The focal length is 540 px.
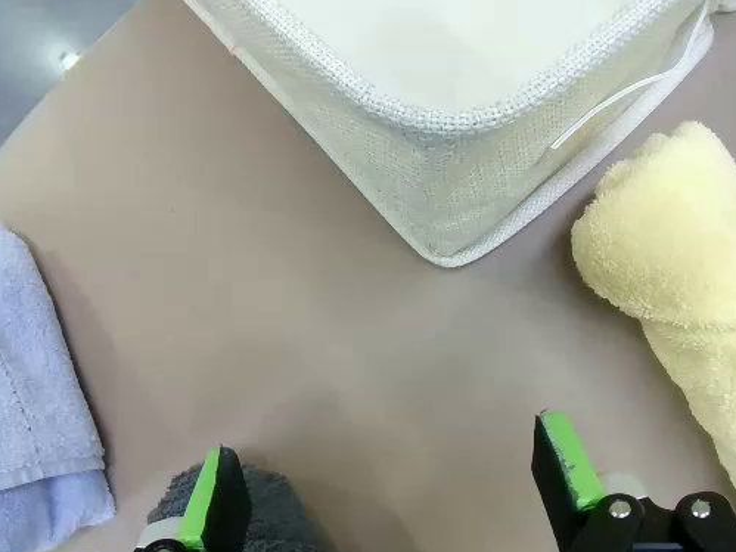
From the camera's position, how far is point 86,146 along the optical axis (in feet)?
0.952

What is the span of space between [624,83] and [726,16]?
0.176 metres

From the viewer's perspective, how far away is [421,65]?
10.19 inches

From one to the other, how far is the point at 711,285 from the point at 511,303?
9.9 cm

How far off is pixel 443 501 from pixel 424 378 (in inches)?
2.31

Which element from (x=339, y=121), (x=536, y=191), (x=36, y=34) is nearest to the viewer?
(x=339, y=121)

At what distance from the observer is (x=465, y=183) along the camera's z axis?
0.152 m

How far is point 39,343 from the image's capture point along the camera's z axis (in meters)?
0.244

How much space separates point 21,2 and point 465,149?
2171 millimetres

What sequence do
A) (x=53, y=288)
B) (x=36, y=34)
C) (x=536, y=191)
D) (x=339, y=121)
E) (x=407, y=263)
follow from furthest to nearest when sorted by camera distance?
(x=36, y=34) → (x=53, y=288) → (x=407, y=263) → (x=536, y=191) → (x=339, y=121)

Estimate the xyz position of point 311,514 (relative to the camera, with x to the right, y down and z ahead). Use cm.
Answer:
(-2.6, 11.5, 24.0)

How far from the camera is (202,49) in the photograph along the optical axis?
0.285 m

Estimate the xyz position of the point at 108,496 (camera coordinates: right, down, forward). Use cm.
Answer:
(-14.2, 12.2, 25.3)

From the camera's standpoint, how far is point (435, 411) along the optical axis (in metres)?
0.238

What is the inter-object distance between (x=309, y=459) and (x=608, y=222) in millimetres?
169

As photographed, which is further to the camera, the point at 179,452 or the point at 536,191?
the point at 179,452

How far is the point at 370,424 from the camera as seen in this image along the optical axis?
0.242 meters

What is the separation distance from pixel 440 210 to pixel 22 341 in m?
0.218

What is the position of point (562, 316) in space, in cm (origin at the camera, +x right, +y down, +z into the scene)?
(9.0, 1.8, 23.5)

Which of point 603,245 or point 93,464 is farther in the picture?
point 93,464

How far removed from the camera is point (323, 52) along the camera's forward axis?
0.385 ft

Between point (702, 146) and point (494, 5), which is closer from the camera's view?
point (702, 146)

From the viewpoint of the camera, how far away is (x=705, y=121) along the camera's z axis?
0.233 metres
